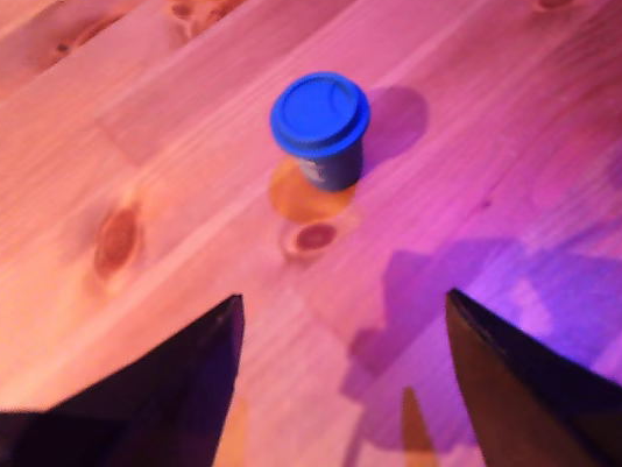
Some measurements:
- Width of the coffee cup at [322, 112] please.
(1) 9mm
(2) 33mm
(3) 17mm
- 2
